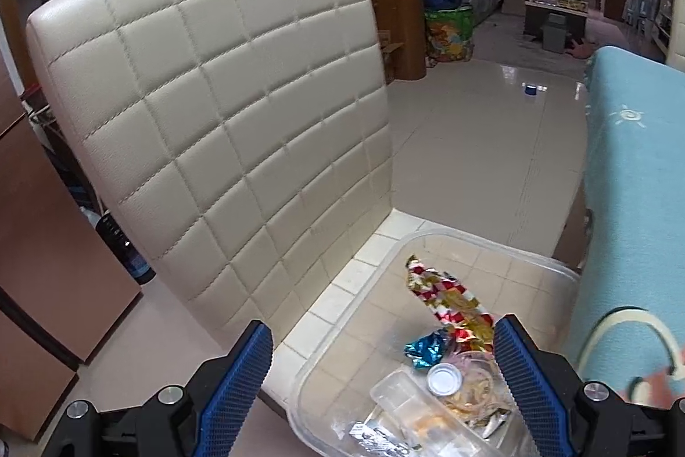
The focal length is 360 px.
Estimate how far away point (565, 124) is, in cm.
170.6
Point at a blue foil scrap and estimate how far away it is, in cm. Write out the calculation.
Pixel: (426, 350)
Opposite edges: (411, 359), (448, 342)
Span in the image = √((448 - 411)² + (359 - 342)²) = 41 px
Actual span ≈ 5.2 cm
Distance = focal length · actual span / span in the image = 360 · 5.2 / 41 = 45.7 cm
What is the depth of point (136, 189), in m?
0.237
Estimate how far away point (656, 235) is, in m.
0.181
